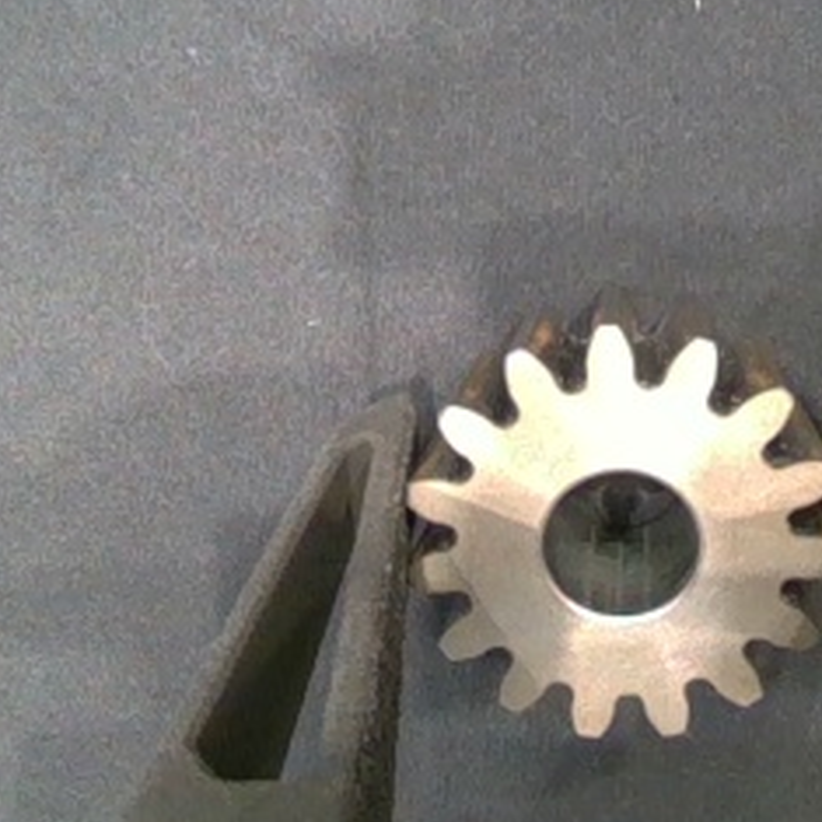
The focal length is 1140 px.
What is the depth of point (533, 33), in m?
0.118
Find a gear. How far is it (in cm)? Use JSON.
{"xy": [638, 547], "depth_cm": 11.9}
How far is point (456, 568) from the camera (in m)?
0.112
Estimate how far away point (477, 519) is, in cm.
11.0
